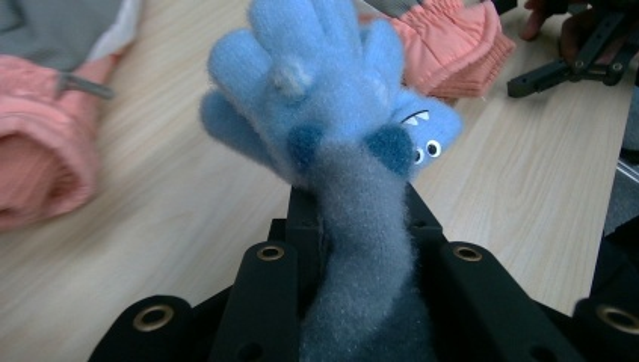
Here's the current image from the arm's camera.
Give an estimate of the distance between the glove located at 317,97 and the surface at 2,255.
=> 18.3 centimeters
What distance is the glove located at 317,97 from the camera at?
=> 8.9 centimeters
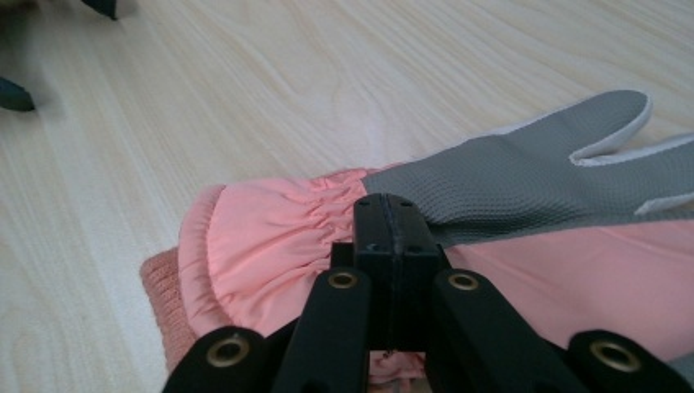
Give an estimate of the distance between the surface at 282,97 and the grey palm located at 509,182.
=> 12.3 centimeters
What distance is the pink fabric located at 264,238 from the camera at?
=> 11.9 centimeters
